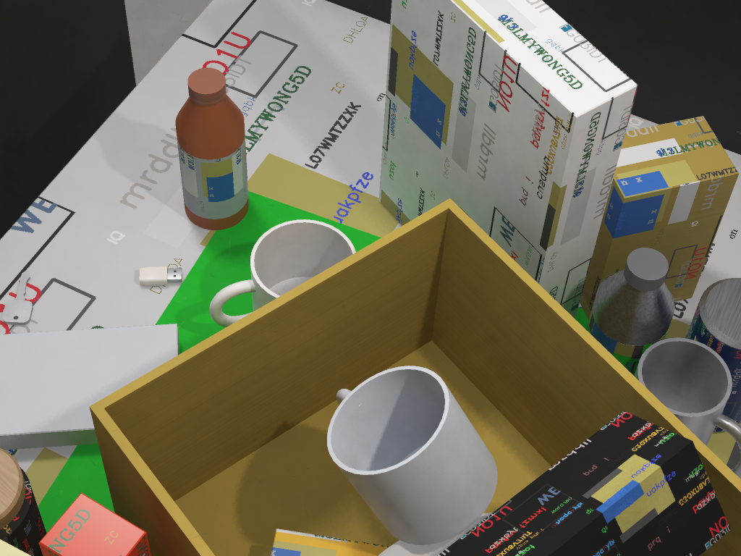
Q1. Let me know the depth of the box at x=663, y=204.
A1. The depth is 102.4 centimetres.

Q2. distance from camera to the bottle at x=212, y=153?
A2. 109.6 centimetres or so.

Q3. What is the true 3D distance from the box at x=663, y=204 to the bottle at x=212, y=153?
A3. About 36.1 centimetres, straight-line.

Q4. From this vantage point, how far off is the surface at x=370, y=233?
A4. 117.9 centimetres, roughly.

